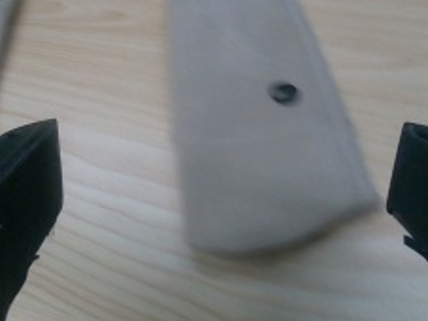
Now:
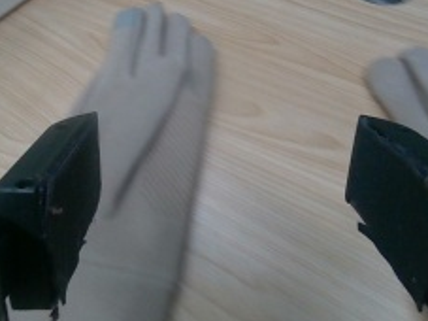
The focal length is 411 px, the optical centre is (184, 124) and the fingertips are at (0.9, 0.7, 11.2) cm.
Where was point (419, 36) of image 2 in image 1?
out of view
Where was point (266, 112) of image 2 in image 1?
[67, 6]
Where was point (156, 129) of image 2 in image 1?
out of view
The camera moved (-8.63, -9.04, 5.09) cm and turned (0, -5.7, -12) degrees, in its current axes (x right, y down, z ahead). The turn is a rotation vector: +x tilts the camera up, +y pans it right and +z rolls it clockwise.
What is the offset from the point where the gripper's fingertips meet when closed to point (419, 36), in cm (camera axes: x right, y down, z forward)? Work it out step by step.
In image 1: out of view, so can't triangulate
Depth ~ 28.8 cm
Right of the camera = (x - centre x) * depth / focal length = (419 - 184) * 28.8 / 411 = 16.5 cm
Down from the camera = (y - centre y) * depth / focal length = (36 - 124) * 28.8 / 411 = -6.2 cm
From the fingertips = (right, down, depth) - fingertips = (16.5, -6.2, 28.8) - (0.9, 0.7, 11.2) = (15.6, -6.9, 17.6) cm
Would the fingertips close on that exact spot? no
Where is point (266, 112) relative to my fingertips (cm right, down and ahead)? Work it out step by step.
In image 1: (67, 6)
Lens distortion: small
Corrected for the turn = (67, 6) rotated by (0, 5.7, 12) degrees = (136, -9)
Parallax in x = 136 - 266 = -130 px
Pixels from centre = 136 - 184 = -48 px
Depth = (focal length * move right - pixels from centre * move ahead) / parallax = (411 * (-8.63) - (-48) * 5.09) / (-130) = (-3546.93 - (-244.32)) / (-130) = -3302.61 / (-130) = 25.4 cm
Right of the camera = (x - centre x) * depth / focal length = (266 - 184) * 25.4 / 411 = 5.1 cm
Down from the camera = (y - centre y) * depth / focal length = (112 - 124) * 25.4 / 411 = -0.7 cm
From the fingertips = (right, down, depth) - fingertips = (5.1, -0.7, 25.4) - (0.9, 0.7, 11.2) = (4.2, -1.4, 14.2) cm
Would the fingertips close on that exact spot? no
